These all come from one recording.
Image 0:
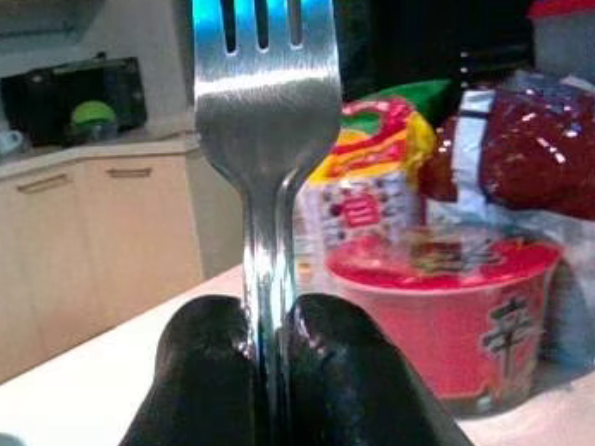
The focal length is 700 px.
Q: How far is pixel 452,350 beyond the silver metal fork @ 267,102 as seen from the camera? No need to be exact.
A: The camera's distance to pixel 452,350 is greater than its distance to the silver metal fork @ 267,102 by 26 cm.
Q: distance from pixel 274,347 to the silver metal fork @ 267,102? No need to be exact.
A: As the crow flies, pixel 274,347 to the silver metal fork @ 267,102 is 4 cm.
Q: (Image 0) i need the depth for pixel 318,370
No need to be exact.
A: The distance between the lens and pixel 318,370 is 8 cm.
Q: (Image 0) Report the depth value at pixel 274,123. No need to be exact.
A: Looking through the camera, pixel 274,123 is about 11 cm away.
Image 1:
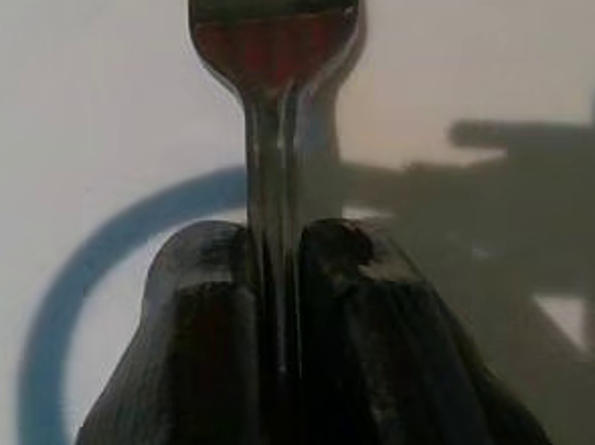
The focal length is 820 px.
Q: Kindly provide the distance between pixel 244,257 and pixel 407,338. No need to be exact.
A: Measured point to point, pixel 244,257 and pixel 407,338 are 3 cm apart.
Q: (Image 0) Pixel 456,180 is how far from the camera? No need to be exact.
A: From where the picture was taken, pixel 456,180 is about 48 cm away.
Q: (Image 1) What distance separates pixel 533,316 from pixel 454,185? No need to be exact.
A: The distance of pixel 533,316 from pixel 454,185 is about 2 cm.
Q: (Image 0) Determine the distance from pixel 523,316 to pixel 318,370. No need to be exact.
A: Pixel 318,370 lies at a distance from pixel 523,316 of about 33 cm.
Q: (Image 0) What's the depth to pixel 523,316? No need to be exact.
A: From the lens, pixel 523,316 is about 38 cm away.
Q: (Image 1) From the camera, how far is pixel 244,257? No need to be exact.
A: Looking through the camera, pixel 244,257 is about 10 cm away.
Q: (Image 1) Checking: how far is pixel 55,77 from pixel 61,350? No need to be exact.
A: Between pixel 55,77 and pixel 61,350, the distance is 4 cm.
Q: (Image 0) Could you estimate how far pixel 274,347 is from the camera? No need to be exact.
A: The depth of pixel 274,347 is 10 cm.
